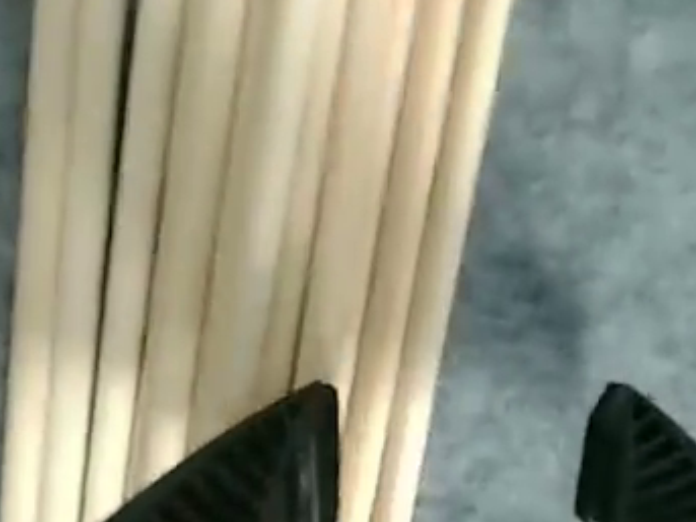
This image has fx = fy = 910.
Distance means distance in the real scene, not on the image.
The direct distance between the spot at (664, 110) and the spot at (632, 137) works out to 0.2 in.
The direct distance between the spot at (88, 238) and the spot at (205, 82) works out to 1.1 in.
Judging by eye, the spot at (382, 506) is 5.3 in from the camera.
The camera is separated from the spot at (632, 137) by 4.7 in.
